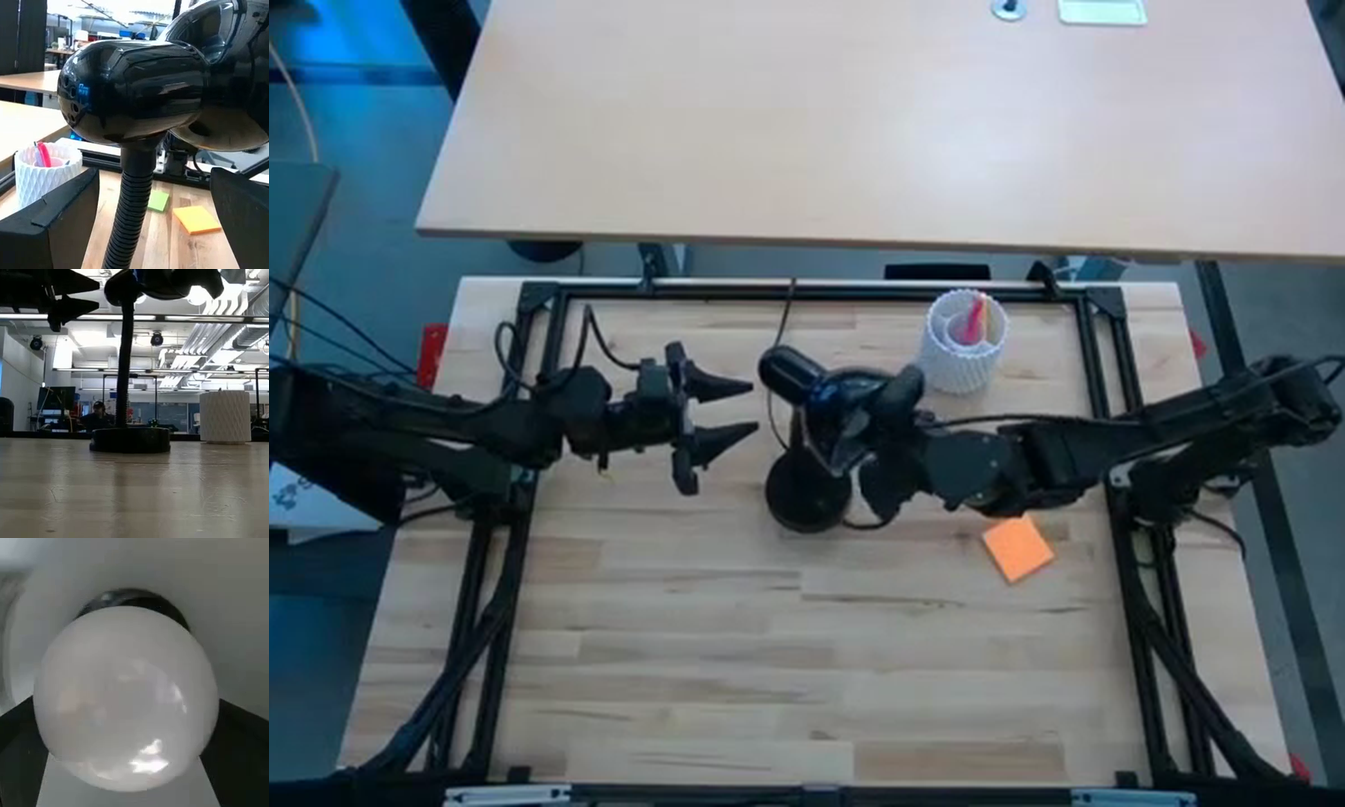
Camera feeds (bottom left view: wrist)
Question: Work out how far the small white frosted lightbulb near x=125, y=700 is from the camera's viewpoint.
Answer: About 7.5 cm from the camera.

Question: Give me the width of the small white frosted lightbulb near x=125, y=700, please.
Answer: It measures about 5.1 cm.

